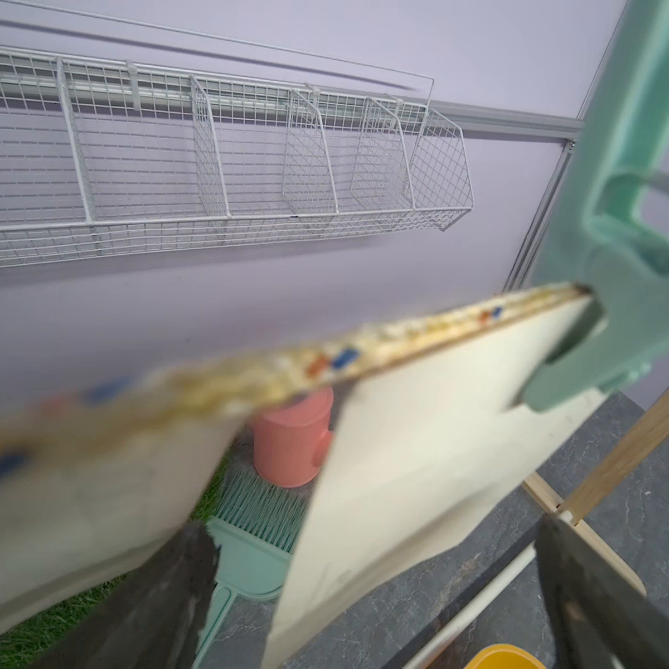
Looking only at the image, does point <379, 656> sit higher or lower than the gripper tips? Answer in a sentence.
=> Point <379, 656> is lower in the image.
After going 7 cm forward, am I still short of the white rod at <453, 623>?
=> yep
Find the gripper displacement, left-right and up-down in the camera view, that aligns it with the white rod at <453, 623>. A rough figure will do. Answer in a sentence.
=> Lining the jaws up with the white rod at <453, 623> requires a translation of 9 cm right and 35 cm down.
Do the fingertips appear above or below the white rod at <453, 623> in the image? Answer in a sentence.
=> In the image, the fingertips are above the white rod at <453, 623>.
